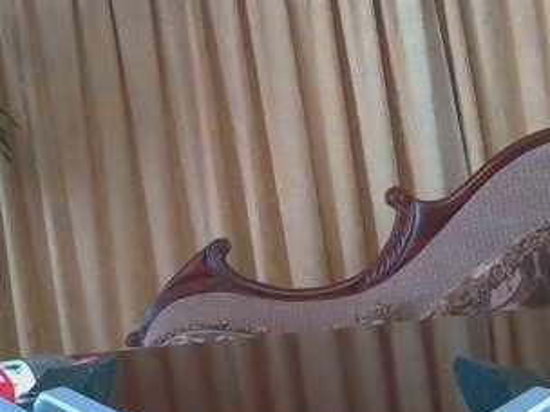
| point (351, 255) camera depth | 2.68 meters |
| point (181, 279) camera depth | 2.24 meters |
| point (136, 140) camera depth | 2.84 meters |
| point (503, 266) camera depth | 1.80 meters |
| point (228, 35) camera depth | 2.73 meters |
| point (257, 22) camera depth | 2.71 meters |
